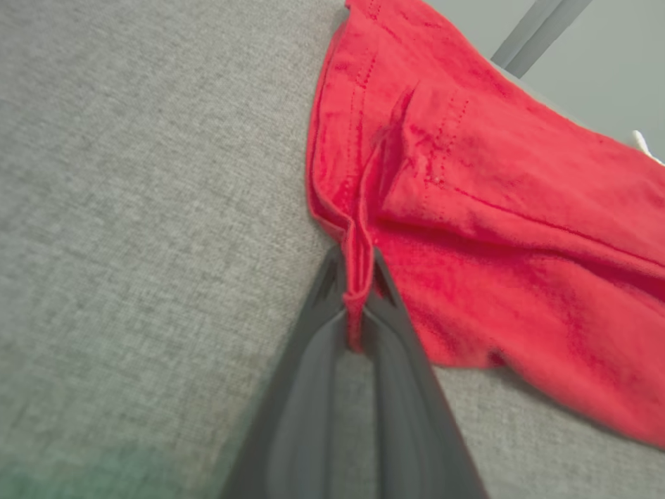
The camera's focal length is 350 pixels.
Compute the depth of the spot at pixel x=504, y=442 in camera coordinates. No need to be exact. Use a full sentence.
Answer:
From the lens, the spot at pixel x=504, y=442 is about 9 cm away.
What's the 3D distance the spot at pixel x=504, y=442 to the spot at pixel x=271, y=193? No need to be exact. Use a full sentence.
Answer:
distance from the spot at pixel x=504, y=442 to the spot at pixel x=271, y=193 is roughly 9 cm
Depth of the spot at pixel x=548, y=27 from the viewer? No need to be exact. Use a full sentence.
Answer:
The depth of the spot at pixel x=548, y=27 is 49 cm.
